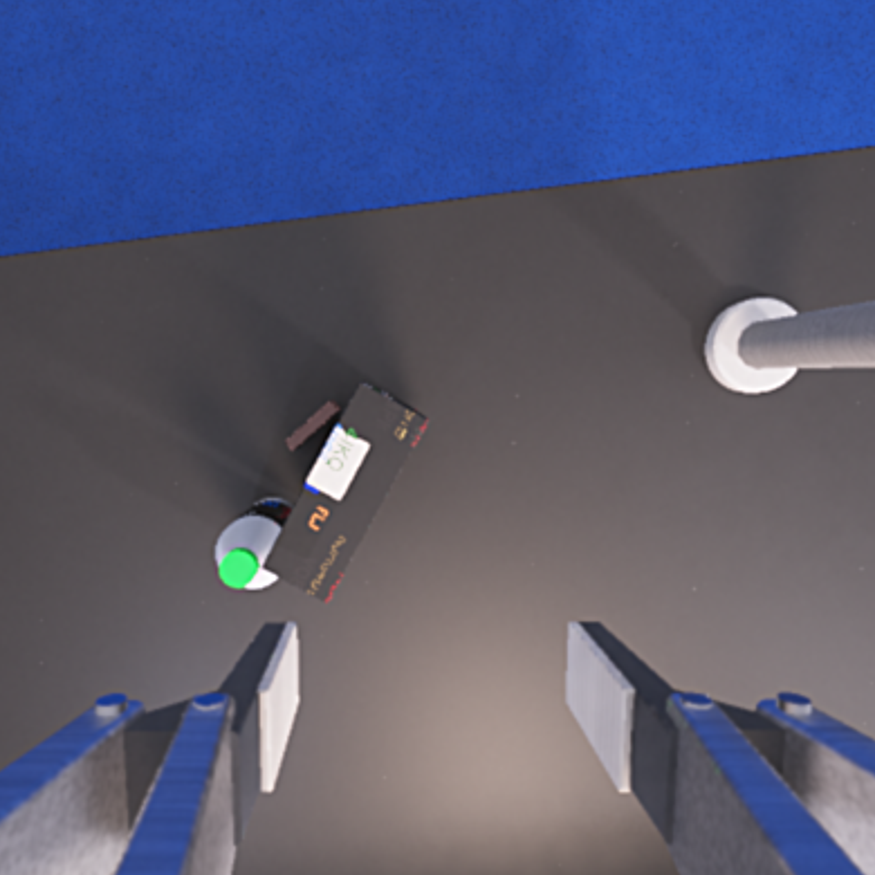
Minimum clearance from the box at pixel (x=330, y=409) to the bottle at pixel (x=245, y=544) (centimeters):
5.7 cm
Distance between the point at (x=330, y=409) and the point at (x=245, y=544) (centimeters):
16.3 cm
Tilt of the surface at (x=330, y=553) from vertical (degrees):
90°
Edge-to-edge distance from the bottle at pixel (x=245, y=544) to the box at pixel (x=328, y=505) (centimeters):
1.4 cm
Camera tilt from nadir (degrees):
6°
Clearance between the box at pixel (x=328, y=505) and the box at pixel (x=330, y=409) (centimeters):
1.5 cm
